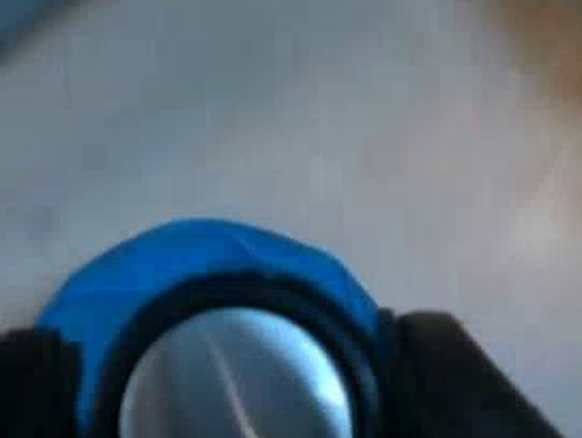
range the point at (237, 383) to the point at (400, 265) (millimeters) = 125
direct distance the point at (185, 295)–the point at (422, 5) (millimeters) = 143
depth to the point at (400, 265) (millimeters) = 221
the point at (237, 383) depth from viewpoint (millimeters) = 98
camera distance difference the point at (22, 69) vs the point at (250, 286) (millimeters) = 119
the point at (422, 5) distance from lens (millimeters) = 232
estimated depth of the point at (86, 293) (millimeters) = 153
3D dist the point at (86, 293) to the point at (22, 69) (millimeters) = 78
